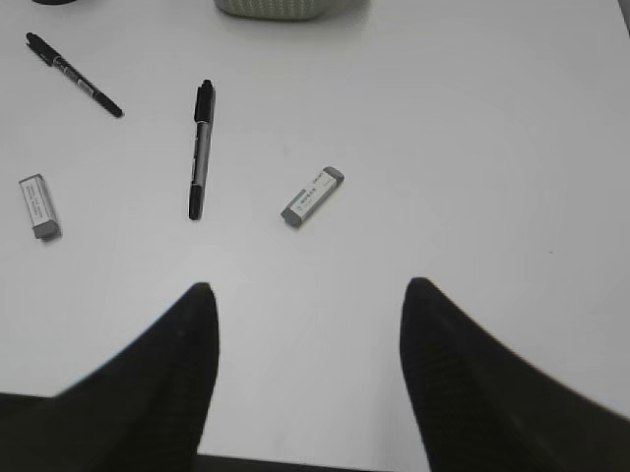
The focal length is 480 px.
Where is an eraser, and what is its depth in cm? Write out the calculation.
Location: (322, 186)
Edges: (286, 222), (337, 170)
Apparent span = √((337 − 286)² + (222 − 170)²) = 73 px
Actual span ≈ 6.1 cm
Depth = focal length × actual span ÷ apparent span = 480 × 6.1 ÷ 73 = 40.1 cm
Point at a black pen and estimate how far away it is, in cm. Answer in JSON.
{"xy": [37, 44], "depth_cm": 45.6}
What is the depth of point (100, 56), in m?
0.459
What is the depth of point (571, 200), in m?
0.387
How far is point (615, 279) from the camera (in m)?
0.356
